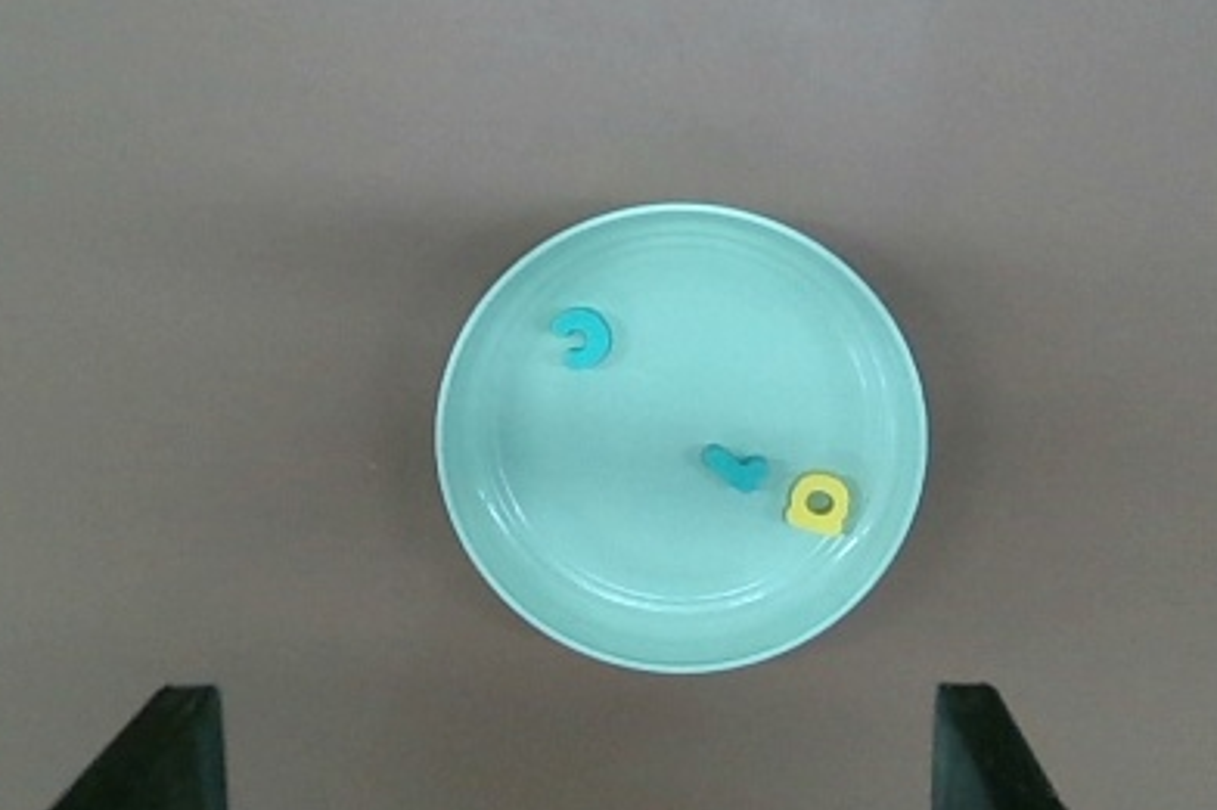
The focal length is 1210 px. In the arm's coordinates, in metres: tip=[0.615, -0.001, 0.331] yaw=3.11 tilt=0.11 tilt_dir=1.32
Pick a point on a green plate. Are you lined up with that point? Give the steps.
Green plate: at (510, 491)
Going straight down, the gripper lands at: (652, 249)
Gap right in the picture ~ -0.063 m
Gap up in the picture ~ -0.103 m
Picture right, in the arm's axes = (cos(yaw), sin(yaw)) = (cos(3.11), sin(3.11)) = (-1.000, 0.032)
Picture up, in the arm's axes = (-sin(yaw), cos(yaw)) = (-0.032, -1.000)
Move = gap right * picture right + gap up * picture up = -0.063 * (-1.000, 0.032) + (-0.103) * (-0.032, -1.000) = (0.066, 0.101) m
Goal = tip + move = (0.615, -0.001) + (0.066, 0.101) = (0.681, 0.100) m
Distance to move = sqrt(0.066**2 + 0.101**2) = 0.121 m
Lined up (within 0.02 m)? 0.121 >= 0.02, so no
